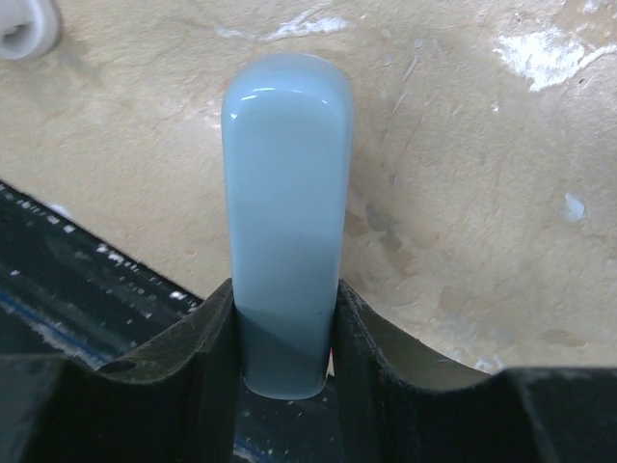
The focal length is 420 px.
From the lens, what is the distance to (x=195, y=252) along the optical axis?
175 mm

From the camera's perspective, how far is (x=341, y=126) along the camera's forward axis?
0.082m

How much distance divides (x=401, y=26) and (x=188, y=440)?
12.3cm

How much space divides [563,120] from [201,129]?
4.69 inches

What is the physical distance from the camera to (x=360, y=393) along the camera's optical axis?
0.084 meters

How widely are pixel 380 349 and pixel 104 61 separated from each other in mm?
145

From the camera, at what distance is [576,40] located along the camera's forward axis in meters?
0.120

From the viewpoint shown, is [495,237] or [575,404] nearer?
[575,404]

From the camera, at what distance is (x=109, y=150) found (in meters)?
0.167

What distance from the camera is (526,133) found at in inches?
5.16

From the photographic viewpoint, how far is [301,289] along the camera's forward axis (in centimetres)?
10.4

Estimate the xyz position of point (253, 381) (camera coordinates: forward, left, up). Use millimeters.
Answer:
(123, 17, -45)

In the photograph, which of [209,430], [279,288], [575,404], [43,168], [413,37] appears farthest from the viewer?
[43,168]

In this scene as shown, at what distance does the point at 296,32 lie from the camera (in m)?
0.135

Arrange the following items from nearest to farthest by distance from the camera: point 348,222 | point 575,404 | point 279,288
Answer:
point 575,404
point 279,288
point 348,222

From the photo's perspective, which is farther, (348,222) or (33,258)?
(33,258)

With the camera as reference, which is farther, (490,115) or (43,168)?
(43,168)

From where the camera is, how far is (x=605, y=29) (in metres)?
0.117

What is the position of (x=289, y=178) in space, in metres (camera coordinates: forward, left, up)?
(0.087, 0.004, 0.011)

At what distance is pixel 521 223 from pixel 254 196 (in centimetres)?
9.7

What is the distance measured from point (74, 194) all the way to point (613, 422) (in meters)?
0.196

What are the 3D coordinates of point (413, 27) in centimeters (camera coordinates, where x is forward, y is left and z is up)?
(12.7, -3.1, 6.1)

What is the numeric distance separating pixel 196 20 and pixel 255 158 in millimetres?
84
